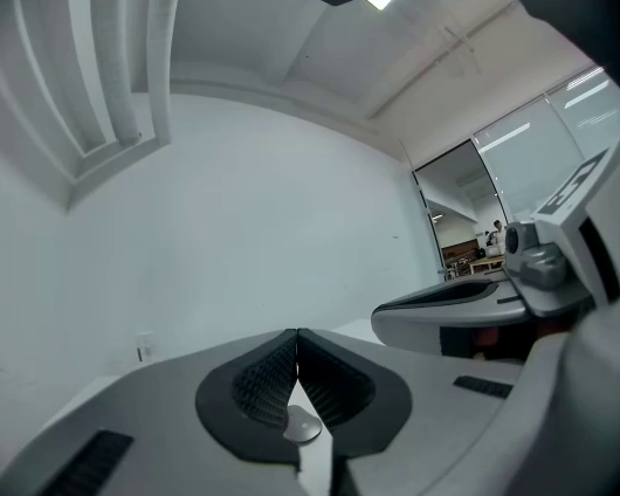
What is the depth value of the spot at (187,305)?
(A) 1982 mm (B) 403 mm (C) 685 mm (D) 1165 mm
C
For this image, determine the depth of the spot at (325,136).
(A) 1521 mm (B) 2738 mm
A
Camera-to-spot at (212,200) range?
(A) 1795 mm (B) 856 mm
B
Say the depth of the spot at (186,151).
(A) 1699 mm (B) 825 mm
B
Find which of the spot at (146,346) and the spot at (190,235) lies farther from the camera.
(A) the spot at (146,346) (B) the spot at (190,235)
B
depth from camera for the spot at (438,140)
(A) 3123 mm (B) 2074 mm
B
